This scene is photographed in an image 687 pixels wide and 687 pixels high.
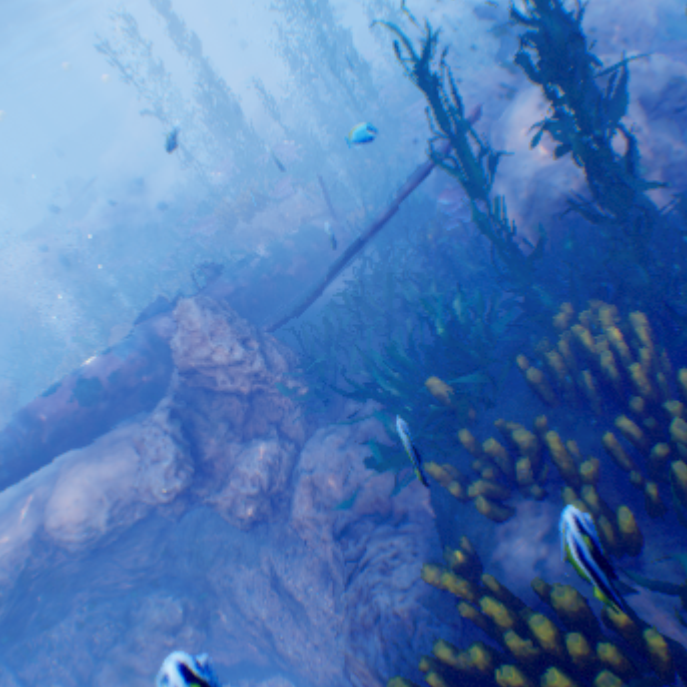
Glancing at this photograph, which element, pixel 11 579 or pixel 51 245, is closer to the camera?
pixel 11 579

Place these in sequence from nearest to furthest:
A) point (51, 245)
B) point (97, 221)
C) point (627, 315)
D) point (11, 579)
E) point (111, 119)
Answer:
point (627, 315) → point (11, 579) → point (51, 245) → point (97, 221) → point (111, 119)

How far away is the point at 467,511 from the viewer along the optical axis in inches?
250

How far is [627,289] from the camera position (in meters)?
6.64

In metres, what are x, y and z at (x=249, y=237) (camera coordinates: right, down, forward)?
(-2.67, -2.95, 17.47)

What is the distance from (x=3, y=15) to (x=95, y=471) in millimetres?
32190

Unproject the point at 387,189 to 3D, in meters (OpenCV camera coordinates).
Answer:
(1.02, -3.87, 16.16)

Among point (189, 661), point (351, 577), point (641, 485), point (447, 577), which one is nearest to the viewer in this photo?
point (189, 661)

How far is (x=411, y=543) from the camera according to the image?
686cm

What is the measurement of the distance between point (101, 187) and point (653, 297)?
48993mm

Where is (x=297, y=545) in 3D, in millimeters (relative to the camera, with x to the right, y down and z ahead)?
(-746, 3063, 9768)

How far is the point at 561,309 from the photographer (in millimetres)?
7280

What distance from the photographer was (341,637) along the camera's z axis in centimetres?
654

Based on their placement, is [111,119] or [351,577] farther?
[111,119]

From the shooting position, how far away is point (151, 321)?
1210 cm

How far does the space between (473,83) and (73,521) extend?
1153cm

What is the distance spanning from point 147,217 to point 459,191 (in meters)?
25.7

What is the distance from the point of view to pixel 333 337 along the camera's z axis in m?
10.6

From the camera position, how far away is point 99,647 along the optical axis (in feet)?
39.5

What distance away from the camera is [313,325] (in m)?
11.4

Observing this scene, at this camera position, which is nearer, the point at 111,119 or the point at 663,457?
the point at 663,457

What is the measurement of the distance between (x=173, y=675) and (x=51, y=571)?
10243 millimetres

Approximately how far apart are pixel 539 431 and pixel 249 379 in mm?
5273
